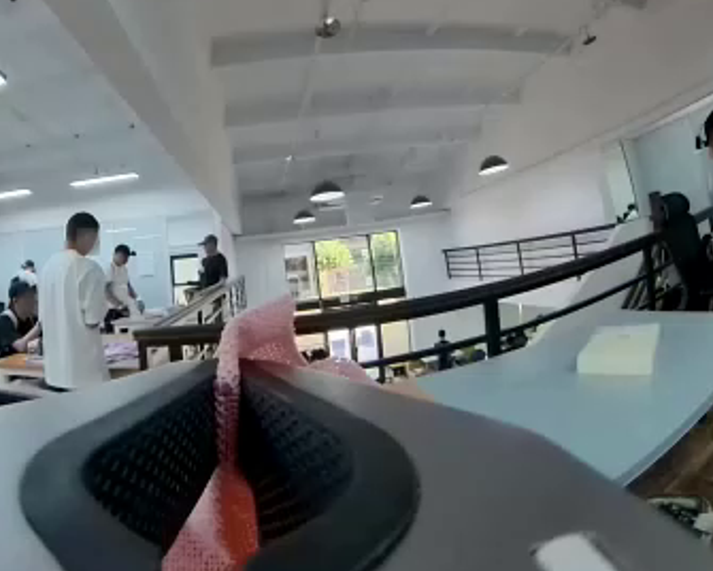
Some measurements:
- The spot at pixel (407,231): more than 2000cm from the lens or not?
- Nope.
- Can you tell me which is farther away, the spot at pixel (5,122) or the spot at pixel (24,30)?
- The spot at pixel (5,122).
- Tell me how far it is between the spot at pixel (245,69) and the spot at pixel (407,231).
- 559cm.
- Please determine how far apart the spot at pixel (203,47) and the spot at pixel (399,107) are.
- 363cm.
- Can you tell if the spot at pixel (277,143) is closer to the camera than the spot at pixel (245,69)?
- Nope.
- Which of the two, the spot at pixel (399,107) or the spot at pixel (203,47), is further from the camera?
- The spot at pixel (399,107).
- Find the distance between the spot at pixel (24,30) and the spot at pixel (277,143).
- 489cm.
